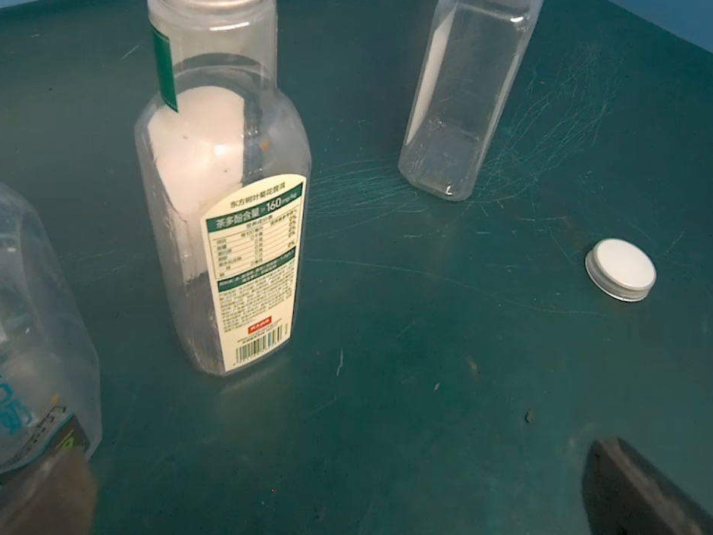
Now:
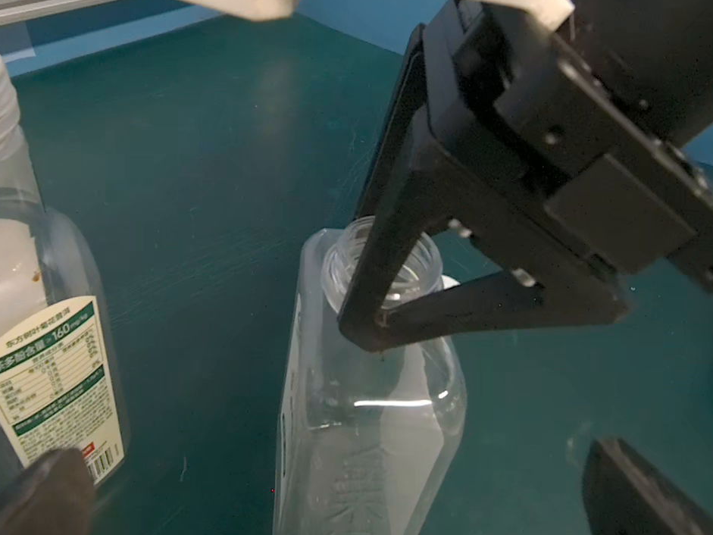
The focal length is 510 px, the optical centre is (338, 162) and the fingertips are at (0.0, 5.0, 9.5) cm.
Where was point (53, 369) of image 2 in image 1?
[259, 238]
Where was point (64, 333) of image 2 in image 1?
[275, 206]
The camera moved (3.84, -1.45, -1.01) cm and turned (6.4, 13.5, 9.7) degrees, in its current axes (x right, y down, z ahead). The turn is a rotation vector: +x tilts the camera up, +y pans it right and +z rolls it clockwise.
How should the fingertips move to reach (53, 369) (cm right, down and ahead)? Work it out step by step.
Same point in image 1: (259, 238)
Lens distortion: small
With the camera's turn undone = (259, 238) rotated by (-6.4, -13.5, -9.7) degrees = (146, 329)
Disparity in x = 146 − 53 = 93 px
Pixels from centre = 146 − 338 = -192 px
Depth = (focal length × move right − pixels from centre × move ahead) / disparity = (510 × 3.84 − (-192) × (-1.01)) / 93 = (1958.4 − 193.92) / 93 = 1764.48 / 93 = 19.0 cm
Right of the camera ≈ -10.6 cm
Down from the camera ≈ 7.1 cm
From the fingertips = (right, down, depth) − fingertips = (-10.6, 7.1, 19.0) − (0.0, 5.0, 9.5) = (-10.6, 2.1, 9.5) cm
Between the fingers? no
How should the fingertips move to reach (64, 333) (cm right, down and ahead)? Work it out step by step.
Same point in image 1: (275, 206)
Lens distortion: small
With the camera's turn undone = (275, 206) rotated by (-6.4, -13.5, -9.7) degrees = (159, 290)
Disparity in x = 159 − 64 = 95 px
Pixels from centre = 159 − 338 = -179 px
Depth = (focal length × move right − pixels from centre × move ahead) / disparity = (510 × 3.84 − (-179) × (-1.01)) / 95 = (1958.4 − 180.79) / 95 = 1777.61 / 95 = 18.7 cm
Right of the camera ≈ -10.0 cm
Down from the camera ≈ 5.8 cm
From the fingertips = (right, down, depth) − fingertips = (-10.0, 5.8, 18.7) − (0.0, 5.0, 9.5) = (-10.0, 0.8, 9.2) cm
Between the fingers? no
